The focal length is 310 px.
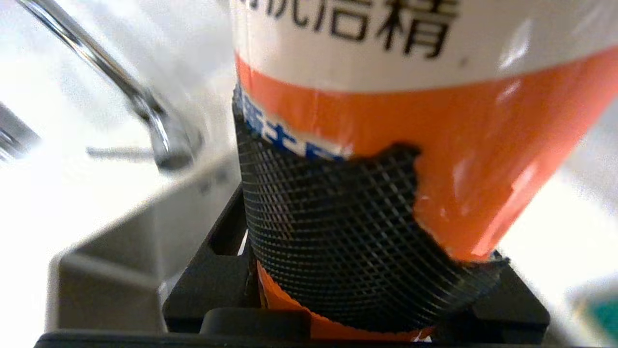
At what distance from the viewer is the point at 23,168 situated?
0.443 m

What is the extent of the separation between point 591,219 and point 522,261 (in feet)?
0.254

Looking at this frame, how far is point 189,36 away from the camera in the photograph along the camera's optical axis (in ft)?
1.366

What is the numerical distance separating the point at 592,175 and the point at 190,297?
38.3 centimetres

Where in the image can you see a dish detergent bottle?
(386, 96)

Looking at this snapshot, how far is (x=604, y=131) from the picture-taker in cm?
28.6

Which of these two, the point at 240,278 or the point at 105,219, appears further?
the point at 105,219

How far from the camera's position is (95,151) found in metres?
0.474

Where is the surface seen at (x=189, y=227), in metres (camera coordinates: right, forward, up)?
(-0.205, 0.532, -0.086)

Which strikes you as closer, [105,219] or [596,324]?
[596,324]

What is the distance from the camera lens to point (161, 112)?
0.393 m

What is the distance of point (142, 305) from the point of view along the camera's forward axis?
0.553m

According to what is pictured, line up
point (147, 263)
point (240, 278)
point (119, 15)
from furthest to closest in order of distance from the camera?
point (147, 263) → point (119, 15) → point (240, 278)

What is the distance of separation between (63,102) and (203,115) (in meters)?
0.177

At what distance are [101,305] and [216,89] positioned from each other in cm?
37.8

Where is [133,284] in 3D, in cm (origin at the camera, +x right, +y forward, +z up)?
(-31.3, 55.3, -19.1)

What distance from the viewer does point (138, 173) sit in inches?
19.65

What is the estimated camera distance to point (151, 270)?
1.856ft
